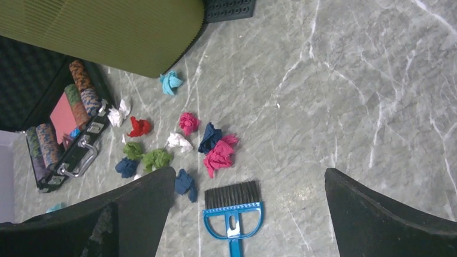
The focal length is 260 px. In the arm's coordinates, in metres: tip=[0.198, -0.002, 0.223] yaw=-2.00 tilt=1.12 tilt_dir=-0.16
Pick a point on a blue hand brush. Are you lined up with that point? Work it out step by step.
Blue hand brush: pixel (233, 199)
Where the gripper would land, going straight down: (336, 179)
Error right in the image: about -0.156 m
Error up in the image: about -0.027 m
Image right, in the arm's axes = (cos(yaw), sin(yaw)) = (cos(-2.00), sin(-2.00)) = (-0.416, -0.909)
Image up, in the arm's axes = (-sin(yaw), cos(yaw)) = (0.909, -0.416)
Move = error right * image right + error up * image up = -0.156 * (-0.416, -0.909) + (-0.027) * (0.909, -0.416) = (0.040, 0.153) m
New position = tip + move = (0.198, -0.002) + (0.040, 0.153) = (0.238, 0.151) m
Distance to move = sqrt(0.040^2 + 0.153^2) = 0.158 m
Lined up (within 0.02 m)? 0.158 >= 0.02, so no
